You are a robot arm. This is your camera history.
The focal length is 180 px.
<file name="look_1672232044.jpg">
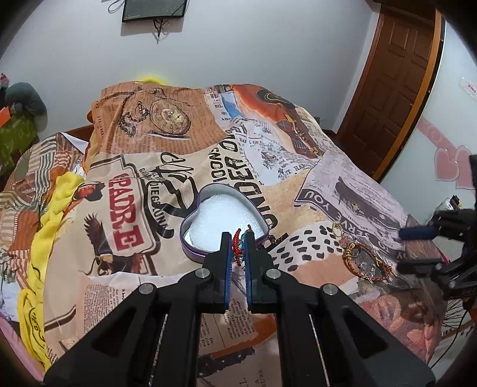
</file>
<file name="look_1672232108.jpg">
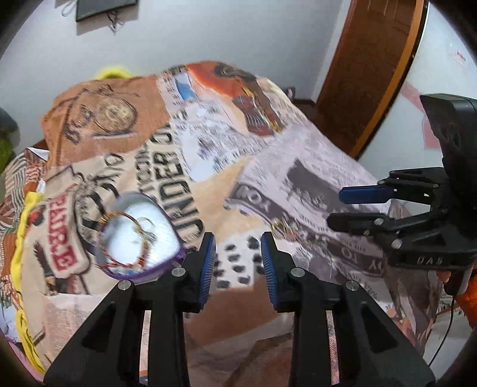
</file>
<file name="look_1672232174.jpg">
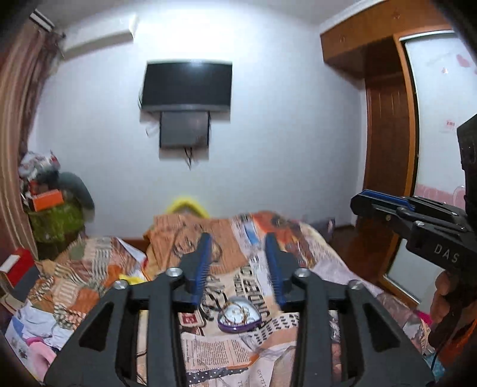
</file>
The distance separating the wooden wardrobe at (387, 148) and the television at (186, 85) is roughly 212 centimeters.
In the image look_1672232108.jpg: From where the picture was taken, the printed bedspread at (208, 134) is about 32 centimeters away.
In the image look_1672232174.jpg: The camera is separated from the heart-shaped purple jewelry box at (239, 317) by 35 centimeters.
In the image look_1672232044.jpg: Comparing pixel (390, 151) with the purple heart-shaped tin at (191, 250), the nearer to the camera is the purple heart-shaped tin at (191, 250).
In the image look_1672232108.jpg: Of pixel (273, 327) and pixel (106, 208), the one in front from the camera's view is pixel (273, 327).
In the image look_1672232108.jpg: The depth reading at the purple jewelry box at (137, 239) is 17 centimeters.
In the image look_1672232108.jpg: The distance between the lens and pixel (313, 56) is 141 centimeters.
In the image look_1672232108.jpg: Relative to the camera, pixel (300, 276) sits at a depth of 7 centimeters.
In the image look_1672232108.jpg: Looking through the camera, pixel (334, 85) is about 155 centimeters away.
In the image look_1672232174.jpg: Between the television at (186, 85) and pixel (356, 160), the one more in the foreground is the television at (186, 85).
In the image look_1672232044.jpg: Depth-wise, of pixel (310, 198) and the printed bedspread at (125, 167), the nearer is pixel (310, 198).
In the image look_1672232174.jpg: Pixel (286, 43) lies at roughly 139 centimeters from the camera.
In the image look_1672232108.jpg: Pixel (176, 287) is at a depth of 7 centimeters.
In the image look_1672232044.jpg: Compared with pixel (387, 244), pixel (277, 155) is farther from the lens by 14 centimeters.
